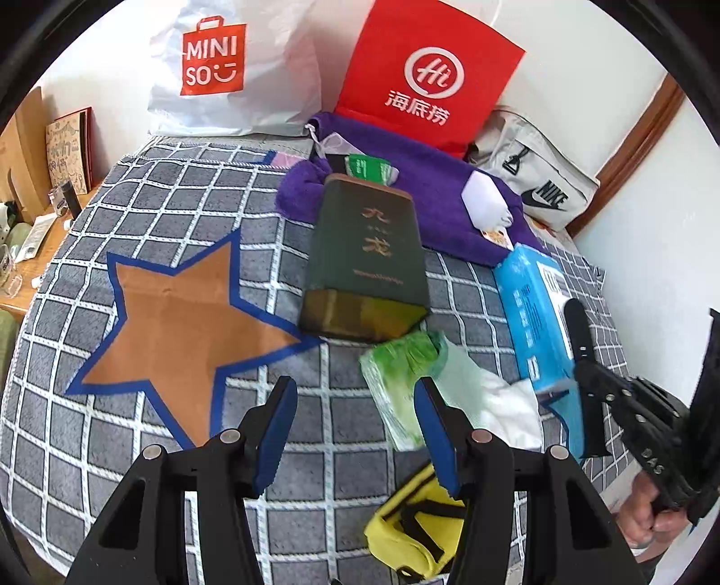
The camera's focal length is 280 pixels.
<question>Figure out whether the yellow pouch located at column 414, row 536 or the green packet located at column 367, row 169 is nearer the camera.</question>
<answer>the yellow pouch</answer>
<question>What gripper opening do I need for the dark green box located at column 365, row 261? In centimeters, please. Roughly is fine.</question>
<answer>8 cm</answer>
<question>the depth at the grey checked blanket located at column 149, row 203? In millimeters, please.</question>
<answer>208 mm</answer>
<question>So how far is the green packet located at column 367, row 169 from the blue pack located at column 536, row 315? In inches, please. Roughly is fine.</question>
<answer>10 in</answer>
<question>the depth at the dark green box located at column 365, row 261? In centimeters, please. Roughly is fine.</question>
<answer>17 cm</answer>
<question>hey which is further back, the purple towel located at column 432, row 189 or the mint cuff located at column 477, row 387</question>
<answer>the purple towel</answer>
